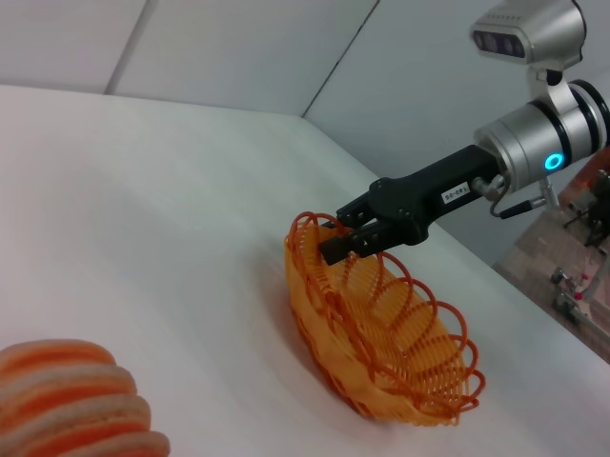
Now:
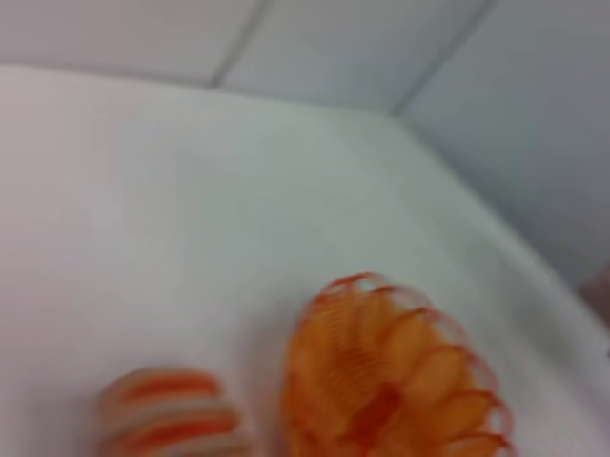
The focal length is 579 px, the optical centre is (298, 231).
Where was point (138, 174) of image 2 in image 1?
[23, 176]
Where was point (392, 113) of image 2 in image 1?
[297, 119]
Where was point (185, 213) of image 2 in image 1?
[79, 210]
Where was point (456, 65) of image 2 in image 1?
[349, 65]
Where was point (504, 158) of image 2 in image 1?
[409, 147]
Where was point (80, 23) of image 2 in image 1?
out of view
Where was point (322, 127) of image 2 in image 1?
[225, 131]
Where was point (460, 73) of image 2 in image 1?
[355, 72]
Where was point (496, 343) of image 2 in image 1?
hidden
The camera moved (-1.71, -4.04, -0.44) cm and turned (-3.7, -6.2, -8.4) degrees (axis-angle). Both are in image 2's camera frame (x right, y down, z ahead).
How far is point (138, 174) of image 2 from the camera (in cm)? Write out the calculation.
Same point in image 1: (23, 176)
Lens distortion: small
With the camera's turn undone = (23, 176) rotated by (3.7, 6.2, 8.4) degrees = (107, 107)
Parallax in y = 107 − 174 = -67 px
Pixels from centre = 107 − 231 = -124 px
Depth = (focal length × move down − pixels from centre × move ahead) / parallax = (579 × (-4.04) − (-124) × (-0.44)) / (-67) = (-2339.16 − 54.56) / (-67) = -2393.72 / (-67) = 35.7 cm
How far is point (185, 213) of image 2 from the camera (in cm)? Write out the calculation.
Same point in image 1: (79, 210)
Lens distortion: small
With the camera's turn undone = (79, 210) rotated by (3.7, 6.2, 8.4) degrees = (155, 147)
Parallax in y = 147 − 213 = -66 px
Pixels from centre = 147 − 231 = -84 px
Depth = (focal length × move down − pixels from centre × move ahead) / parallax = (579 × (-4.04) − (-84) × (-0.44)) / (-66) = (-2339.16 − 36.96) / (-66) = -2376.12 / (-66) = 36.0 cm
